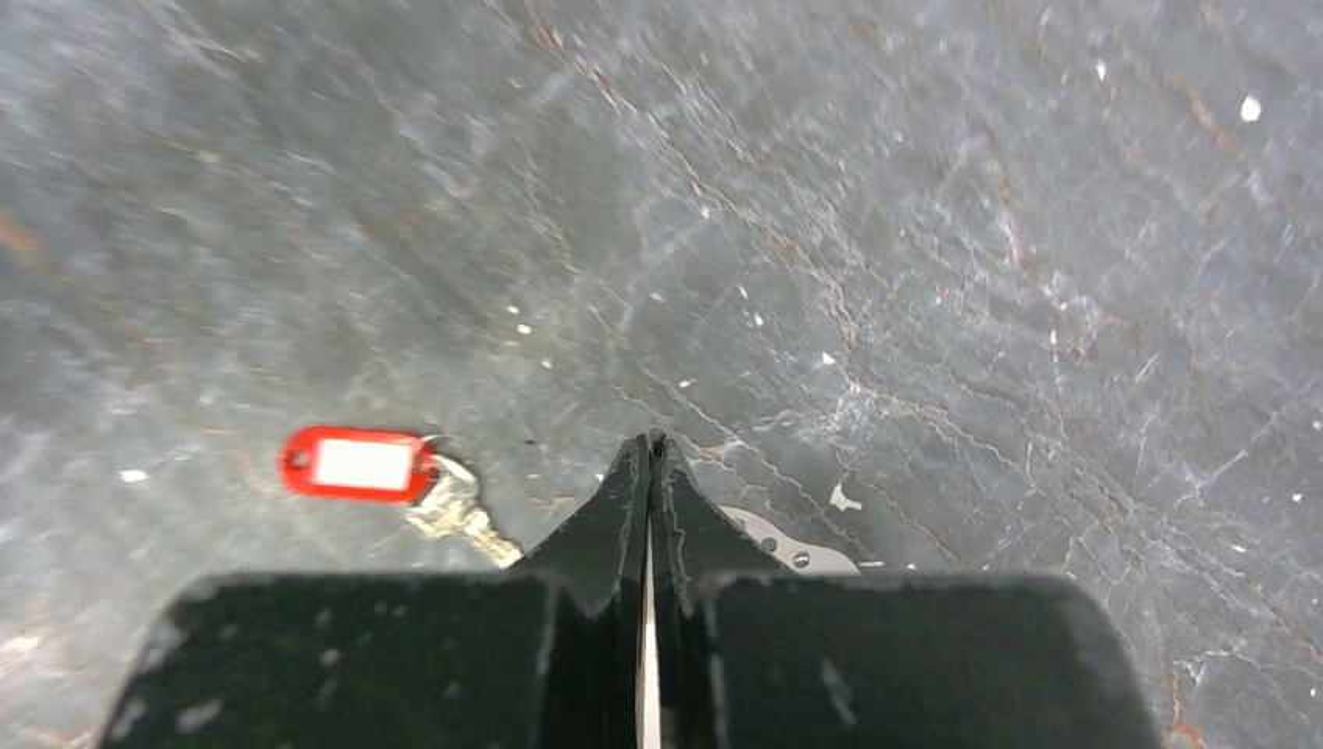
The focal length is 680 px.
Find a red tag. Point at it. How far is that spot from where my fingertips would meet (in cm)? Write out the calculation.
Where the fingertips would meet: at (651, 452), depth: about 15.0 cm
Red tag: at (359, 464), depth: about 21.1 cm
Forward = object depth - fingertip depth = 21.1 - 15.0 = 6.1 cm
Right of the fingertips: about -9.2 cm
Down from the fingertips: about 1.1 cm
Distance = sqrt(forward^2 + right^2 + down^2) = sqrt(6.1^2 + (-9.2)^2 + 1.1^2) = 11.1 cm
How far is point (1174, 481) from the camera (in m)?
0.224
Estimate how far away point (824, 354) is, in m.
0.224
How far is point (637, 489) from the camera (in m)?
0.110
